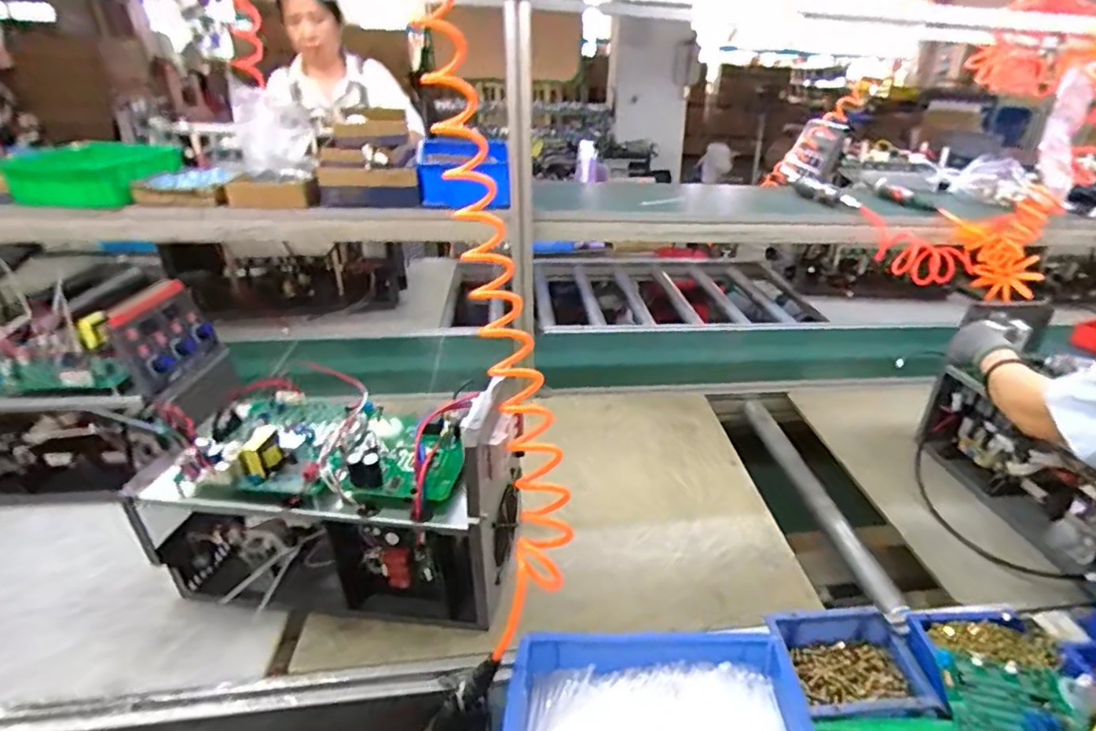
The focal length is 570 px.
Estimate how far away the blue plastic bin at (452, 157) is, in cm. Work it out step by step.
Edges: (416, 173), (509, 173)
Real size ≈ 19.3 cm
Size in pixels = 509 - 416 = 93 px
Depth = focal length × real size / size in pixels = 570 × 19.3 / 93 = 118.3 cm
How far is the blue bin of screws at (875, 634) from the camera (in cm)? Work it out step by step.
Edges: (767, 618), (948, 716)
Real size ≈ 22.9 cm
Size in pixels = √((948 - 767)² + (716 - 618)²) = 206 px
Depth = focal length × real size / size in pixels = 570 × 22.9 / 206 = 63.4 cm
